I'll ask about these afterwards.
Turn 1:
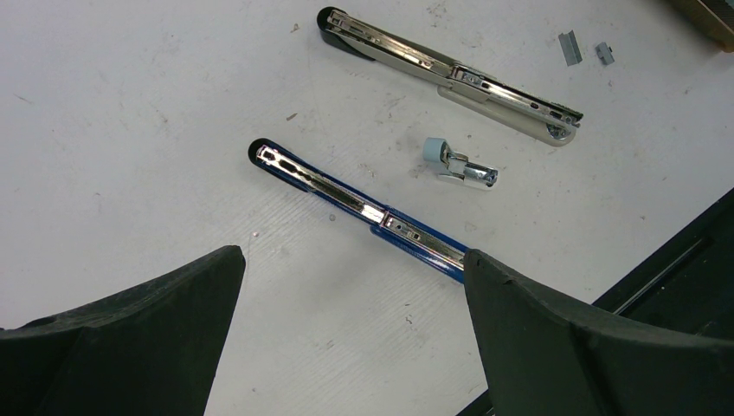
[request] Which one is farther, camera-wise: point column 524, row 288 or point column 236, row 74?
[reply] point column 236, row 74
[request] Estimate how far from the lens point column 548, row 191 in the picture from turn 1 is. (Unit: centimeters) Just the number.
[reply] 39.9
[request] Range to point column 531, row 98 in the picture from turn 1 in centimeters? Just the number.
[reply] 37.6
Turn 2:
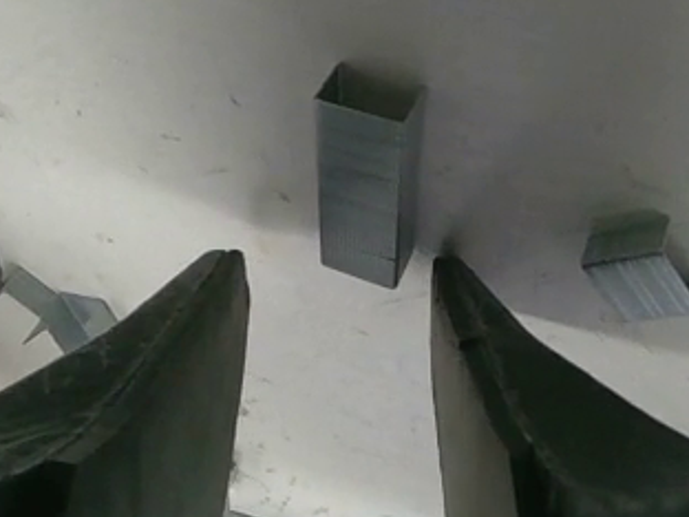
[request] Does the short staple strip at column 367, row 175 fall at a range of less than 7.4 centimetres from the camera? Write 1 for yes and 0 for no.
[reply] 0
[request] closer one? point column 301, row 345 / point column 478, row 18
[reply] point column 478, row 18
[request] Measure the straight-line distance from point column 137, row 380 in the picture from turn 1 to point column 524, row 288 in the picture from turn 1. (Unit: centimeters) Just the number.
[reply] 9.6
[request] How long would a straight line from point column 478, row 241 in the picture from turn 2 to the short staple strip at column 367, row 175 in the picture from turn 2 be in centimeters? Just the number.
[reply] 2.2
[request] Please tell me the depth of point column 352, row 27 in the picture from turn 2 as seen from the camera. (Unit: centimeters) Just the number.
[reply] 12.0
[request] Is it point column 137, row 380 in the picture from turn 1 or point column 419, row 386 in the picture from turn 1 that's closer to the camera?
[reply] point column 137, row 380 in the picture from turn 1
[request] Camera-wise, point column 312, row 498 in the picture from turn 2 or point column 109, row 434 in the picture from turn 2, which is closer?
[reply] point column 109, row 434 in the picture from turn 2
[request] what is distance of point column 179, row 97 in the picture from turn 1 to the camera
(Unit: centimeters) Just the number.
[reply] 37.2
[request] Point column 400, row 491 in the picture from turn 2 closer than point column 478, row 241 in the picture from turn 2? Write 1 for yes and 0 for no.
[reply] 0
